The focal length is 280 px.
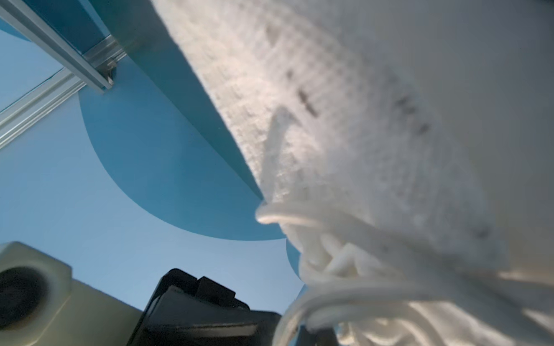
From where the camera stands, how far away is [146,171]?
669 millimetres

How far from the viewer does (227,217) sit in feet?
2.309

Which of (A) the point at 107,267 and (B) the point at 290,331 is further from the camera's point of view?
(A) the point at 107,267

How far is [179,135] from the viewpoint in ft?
2.217

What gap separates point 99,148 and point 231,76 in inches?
26.70

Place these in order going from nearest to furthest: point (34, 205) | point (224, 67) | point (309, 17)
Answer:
1. point (309, 17)
2. point (224, 67)
3. point (34, 205)

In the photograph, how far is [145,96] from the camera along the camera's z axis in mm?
661

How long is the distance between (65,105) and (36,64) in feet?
0.258

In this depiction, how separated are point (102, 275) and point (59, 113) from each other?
326 mm

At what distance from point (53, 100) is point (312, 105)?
0.735 metres

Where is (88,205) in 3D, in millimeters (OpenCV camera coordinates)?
(-390, 65, 649)

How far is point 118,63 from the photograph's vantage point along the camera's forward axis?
2.133 ft

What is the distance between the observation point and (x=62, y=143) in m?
0.640

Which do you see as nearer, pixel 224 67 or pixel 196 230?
pixel 224 67

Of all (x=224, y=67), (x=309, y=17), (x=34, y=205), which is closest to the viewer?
(x=309, y=17)

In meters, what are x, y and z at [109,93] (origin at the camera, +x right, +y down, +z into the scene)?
(-0.349, -0.158, 0.652)

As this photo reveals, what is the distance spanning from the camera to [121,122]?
2.157 ft

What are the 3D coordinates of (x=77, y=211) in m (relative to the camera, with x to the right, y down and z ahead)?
(-0.407, 0.076, 0.646)

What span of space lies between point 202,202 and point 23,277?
556mm

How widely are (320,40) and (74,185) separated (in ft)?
2.410

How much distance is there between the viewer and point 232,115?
8.5 cm

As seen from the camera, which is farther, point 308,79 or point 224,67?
point 224,67

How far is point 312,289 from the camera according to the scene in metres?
0.081
